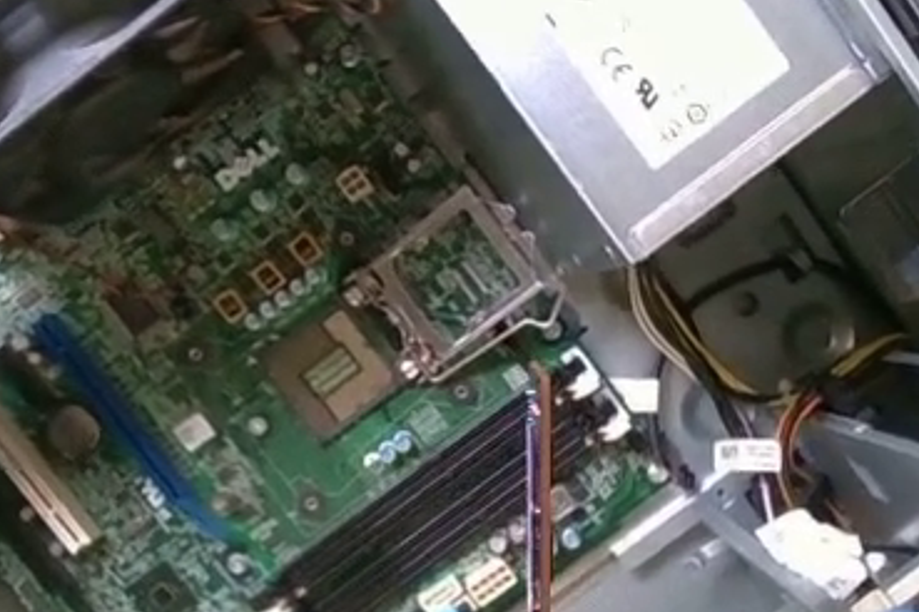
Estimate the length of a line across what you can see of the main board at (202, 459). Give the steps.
True size ≈ 24.5 cm
Edge pixels: (21, 598), (512, 224)
Size in pixels = √((512 - 21)² + (598 - 224)²) = 617 px
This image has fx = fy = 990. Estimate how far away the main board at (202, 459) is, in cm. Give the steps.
Depth = focal length · true size / size in pixels = 990 · 24.5 / 617 = 39.3 cm
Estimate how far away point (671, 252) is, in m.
0.397
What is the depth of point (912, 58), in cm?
23.4
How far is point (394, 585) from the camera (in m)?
0.393
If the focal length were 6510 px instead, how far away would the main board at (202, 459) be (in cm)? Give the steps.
Depth = focal length · true size / size in pixels = 6510 · 24.5 / 617 = 258.5 cm
